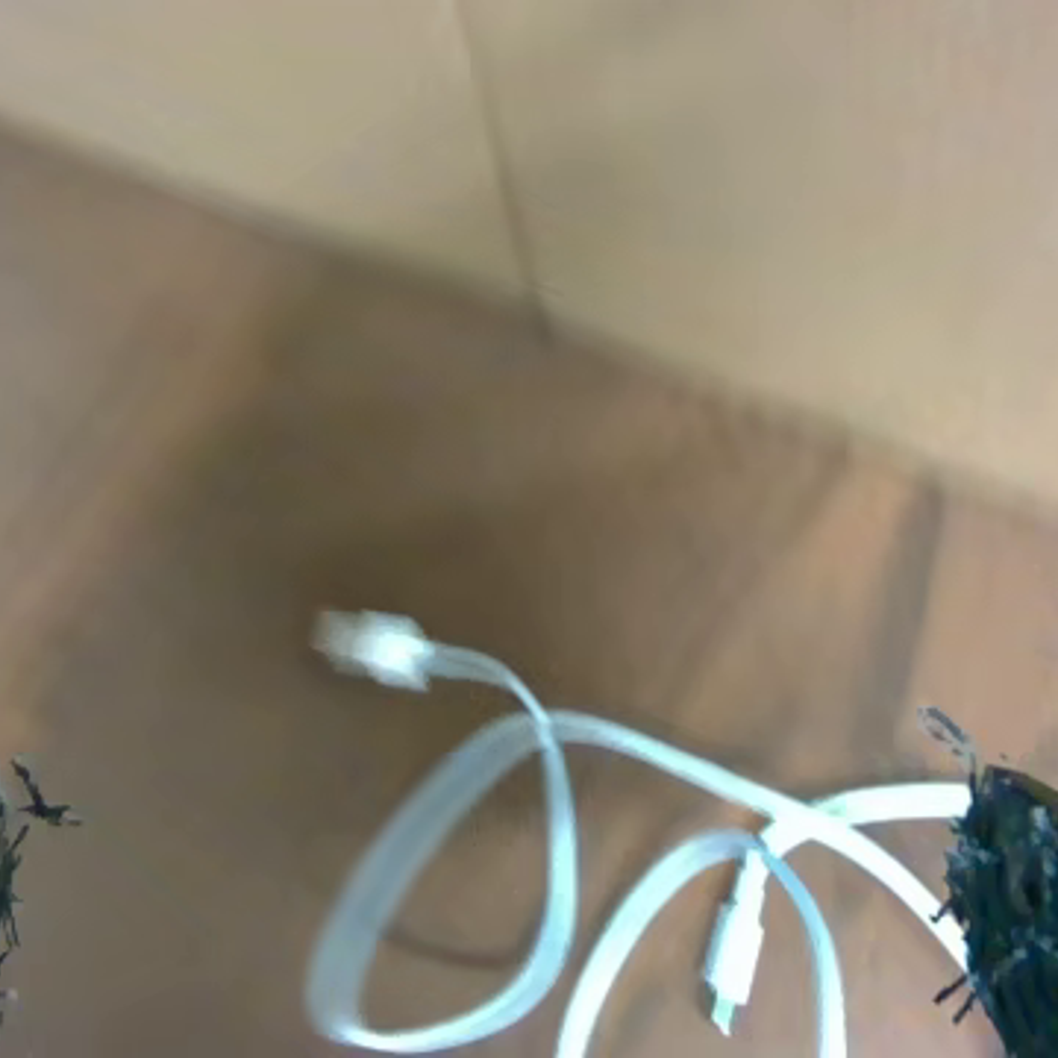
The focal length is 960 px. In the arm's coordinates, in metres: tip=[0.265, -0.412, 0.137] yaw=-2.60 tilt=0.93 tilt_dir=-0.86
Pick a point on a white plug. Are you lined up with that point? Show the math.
White plug: pixel (374, 645)
Where the gripper would land if it went straight down: (606, 962)
Error right in the picture ≈ -0.060 m
Error up in the picture ≈ 0.084 m
Picture right, in the arm's axes = (cos(yaw), sin(yaw)) = (cos(-2.60), sin(-2.60)) = (-0.857, -0.516)
Picture up, in the arm's axes = (-sin(yaw), cos(yaw)) = (0.516, -0.857)
Move = error right · picture right + error up · picture up = -0.060 · (-0.857, -0.516) + 0.084 · (0.516, -0.857) = (0.095, -0.041) m
New position = tip + move = (0.265, -0.412) + (0.095, -0.041) = (0.360, -0.453) m
Length of the move = √(0.095² + (-0.041)²) = 0.103 m
Lined up (within 0.02 m)? 0.103 ≥ 0.02, so no
